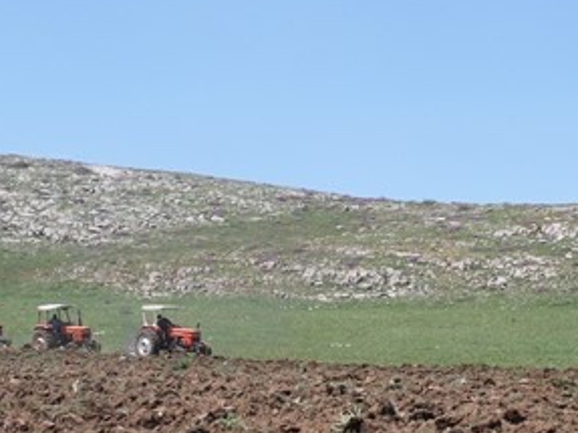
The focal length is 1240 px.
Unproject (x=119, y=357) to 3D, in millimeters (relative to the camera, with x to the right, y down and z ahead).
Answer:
(-4793, 3994, 35096)

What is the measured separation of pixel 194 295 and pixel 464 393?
40.7 m

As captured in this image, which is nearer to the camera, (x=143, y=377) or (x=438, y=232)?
(x=143, y=377)

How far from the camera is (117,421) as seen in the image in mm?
19235

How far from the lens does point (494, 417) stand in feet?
60.5

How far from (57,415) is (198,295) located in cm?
4301

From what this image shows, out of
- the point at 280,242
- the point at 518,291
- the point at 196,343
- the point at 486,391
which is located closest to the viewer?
the point at 486,391

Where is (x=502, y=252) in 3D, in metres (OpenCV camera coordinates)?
(12.18, 2.07, 71.08)

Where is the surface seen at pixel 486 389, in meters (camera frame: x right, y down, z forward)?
(3.75, 3.29, 23.65)

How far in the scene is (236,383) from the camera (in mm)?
25104

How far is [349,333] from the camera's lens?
49.3 meters

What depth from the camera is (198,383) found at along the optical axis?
25248 millimetres

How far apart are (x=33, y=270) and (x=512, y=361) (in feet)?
133

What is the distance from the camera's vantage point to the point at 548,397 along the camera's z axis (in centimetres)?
2218

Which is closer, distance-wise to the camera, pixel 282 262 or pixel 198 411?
pixel 198 411

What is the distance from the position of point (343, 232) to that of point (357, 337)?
32.2 metres

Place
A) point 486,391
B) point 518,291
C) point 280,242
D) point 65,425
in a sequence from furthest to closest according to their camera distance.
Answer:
1. point 280,242
2. point 518,291
3. point 486,391
4. point 65,425

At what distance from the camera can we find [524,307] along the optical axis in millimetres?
58752

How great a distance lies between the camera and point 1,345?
43.2 m

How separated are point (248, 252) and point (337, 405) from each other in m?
51.8

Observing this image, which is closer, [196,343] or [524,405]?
[524,405]

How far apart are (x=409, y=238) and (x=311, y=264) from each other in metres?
9.85

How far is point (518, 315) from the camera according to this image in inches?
2176
